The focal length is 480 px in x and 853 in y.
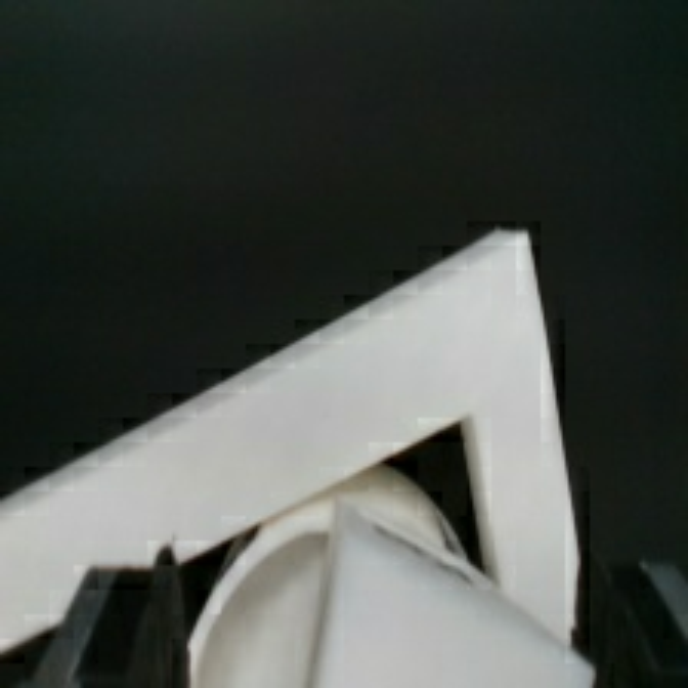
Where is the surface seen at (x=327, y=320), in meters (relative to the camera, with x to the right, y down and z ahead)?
(-0.007, -0.003, 0.153)

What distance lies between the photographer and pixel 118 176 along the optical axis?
15.2 cm

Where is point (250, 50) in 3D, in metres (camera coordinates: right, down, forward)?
(-0.030, -0.049, 0.147)

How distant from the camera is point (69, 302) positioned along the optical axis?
6.10 inches

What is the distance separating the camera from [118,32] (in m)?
0.15

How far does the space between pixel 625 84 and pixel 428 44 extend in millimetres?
58

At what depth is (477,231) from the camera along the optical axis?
5.86 inches

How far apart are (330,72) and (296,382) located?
0.06 meters

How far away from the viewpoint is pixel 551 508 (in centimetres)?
12.7

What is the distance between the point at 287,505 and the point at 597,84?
11.3cm

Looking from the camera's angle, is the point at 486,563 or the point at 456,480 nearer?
the point at 486,563

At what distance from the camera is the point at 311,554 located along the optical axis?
0.493 ft

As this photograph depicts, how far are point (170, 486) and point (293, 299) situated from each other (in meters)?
0.05

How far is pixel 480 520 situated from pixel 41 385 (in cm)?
13.9

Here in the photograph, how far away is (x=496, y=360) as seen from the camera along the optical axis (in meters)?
0.12

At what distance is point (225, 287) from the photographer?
0.502 ft

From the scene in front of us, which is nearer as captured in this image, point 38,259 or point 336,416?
point 336,416

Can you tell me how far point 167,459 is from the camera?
0.13 m

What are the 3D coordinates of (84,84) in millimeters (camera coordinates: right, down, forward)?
(-81, -44, 150)

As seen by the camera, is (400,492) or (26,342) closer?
(400,492)
